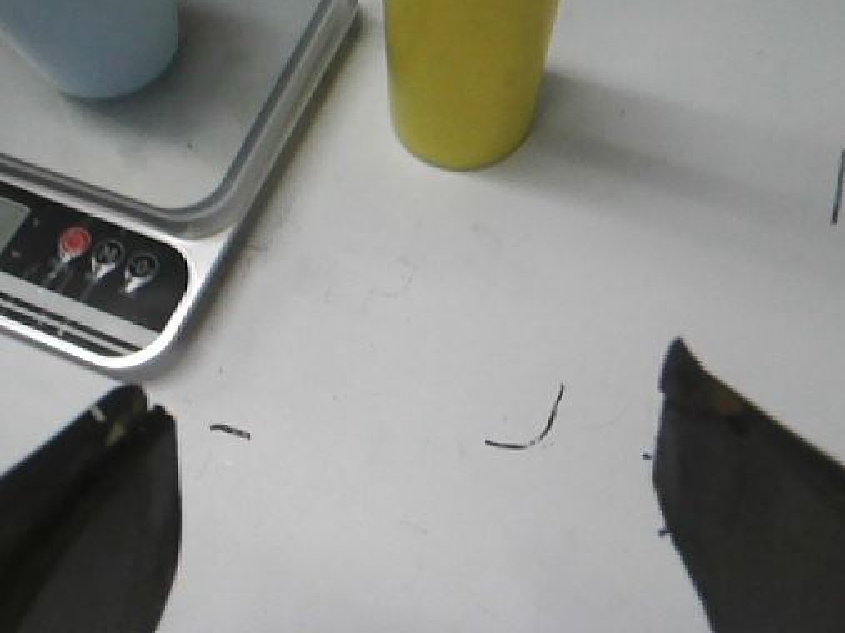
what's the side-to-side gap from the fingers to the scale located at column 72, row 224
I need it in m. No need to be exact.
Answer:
Left: 0.13 metres.
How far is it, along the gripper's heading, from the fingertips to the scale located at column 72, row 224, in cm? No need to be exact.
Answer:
~20 centimetres.
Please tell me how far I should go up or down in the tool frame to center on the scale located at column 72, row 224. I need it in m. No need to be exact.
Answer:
Down: 0.04 metres.
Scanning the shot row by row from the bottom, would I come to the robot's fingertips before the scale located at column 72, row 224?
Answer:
Yes.
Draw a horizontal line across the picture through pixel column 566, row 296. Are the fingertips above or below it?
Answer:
Below.
